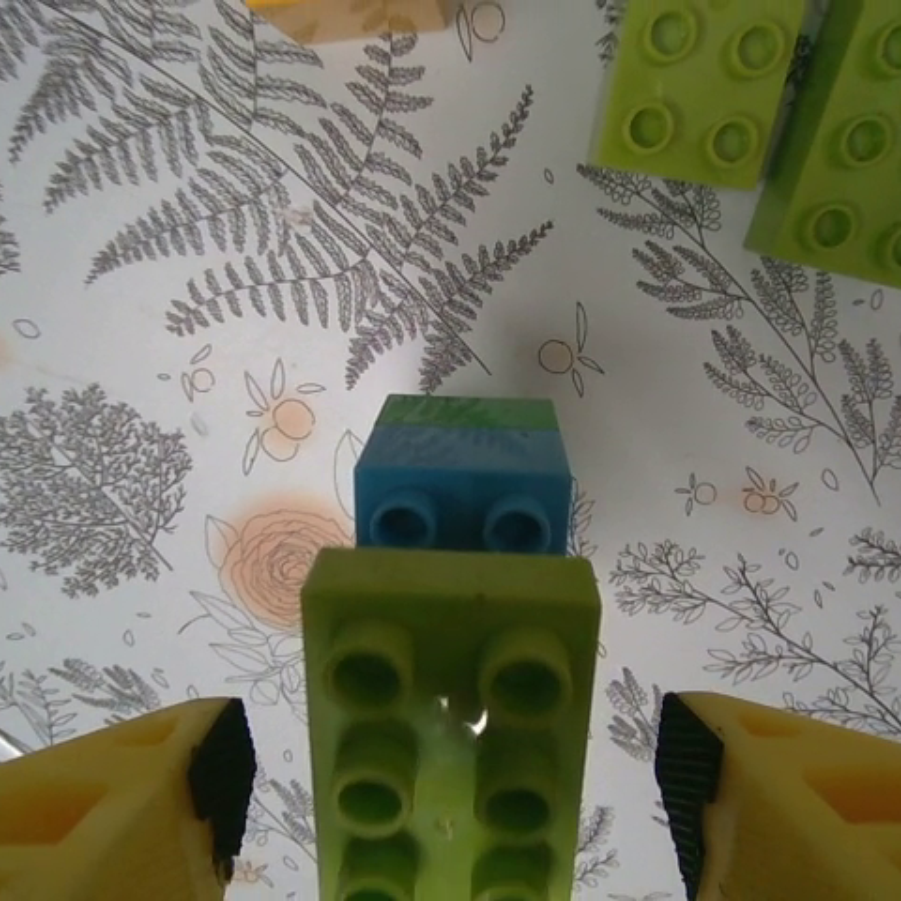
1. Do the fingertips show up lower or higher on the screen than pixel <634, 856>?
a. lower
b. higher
b
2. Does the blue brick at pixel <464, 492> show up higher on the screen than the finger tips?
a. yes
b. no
a
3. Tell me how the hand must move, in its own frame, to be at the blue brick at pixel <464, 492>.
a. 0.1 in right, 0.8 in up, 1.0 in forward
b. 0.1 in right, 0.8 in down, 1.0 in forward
a
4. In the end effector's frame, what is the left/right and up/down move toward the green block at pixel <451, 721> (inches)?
0.0 in left, 0.2 in up
